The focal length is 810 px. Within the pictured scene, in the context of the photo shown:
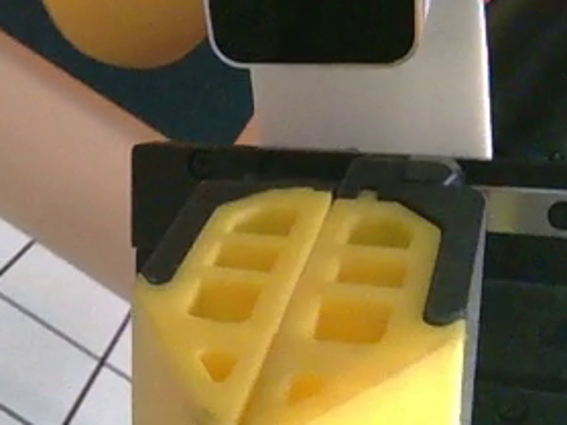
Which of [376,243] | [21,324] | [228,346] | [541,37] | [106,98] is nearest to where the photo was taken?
[228,346]

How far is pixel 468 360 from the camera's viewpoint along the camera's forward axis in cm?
12.7

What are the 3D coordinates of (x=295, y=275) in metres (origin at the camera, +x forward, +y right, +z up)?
(0.127, 0.002, -0.010)

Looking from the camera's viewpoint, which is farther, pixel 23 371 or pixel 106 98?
pixel 106 98

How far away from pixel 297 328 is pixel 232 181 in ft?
0.170

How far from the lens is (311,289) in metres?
0.124

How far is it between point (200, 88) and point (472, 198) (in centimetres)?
56.5

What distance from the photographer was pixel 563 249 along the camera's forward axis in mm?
168

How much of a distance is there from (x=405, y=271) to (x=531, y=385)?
2.24 inches

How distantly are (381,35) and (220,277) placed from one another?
0.062 metres

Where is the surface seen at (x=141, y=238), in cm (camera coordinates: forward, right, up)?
(18.0, -3.2, -0.6)

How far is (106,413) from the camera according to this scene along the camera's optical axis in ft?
1.745

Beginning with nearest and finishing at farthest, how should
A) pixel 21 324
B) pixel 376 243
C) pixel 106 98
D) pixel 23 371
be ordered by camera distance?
pixel 376 243 < pixel 23 371 < pixel 21 324 < pixel 106 98

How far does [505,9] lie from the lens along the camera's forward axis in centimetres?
23.7

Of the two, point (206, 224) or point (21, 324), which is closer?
point (206, 224)

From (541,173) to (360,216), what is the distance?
48mm

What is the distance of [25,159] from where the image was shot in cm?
72.2

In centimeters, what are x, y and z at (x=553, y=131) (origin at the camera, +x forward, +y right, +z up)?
(22.6, 7.2, 2.2)

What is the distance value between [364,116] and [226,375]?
3.24 inches

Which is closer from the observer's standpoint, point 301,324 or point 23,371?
point 301,324

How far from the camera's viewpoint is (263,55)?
167 millimetres

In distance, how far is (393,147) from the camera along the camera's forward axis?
18.0 cm

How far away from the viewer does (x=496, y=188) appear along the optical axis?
0.559 ft
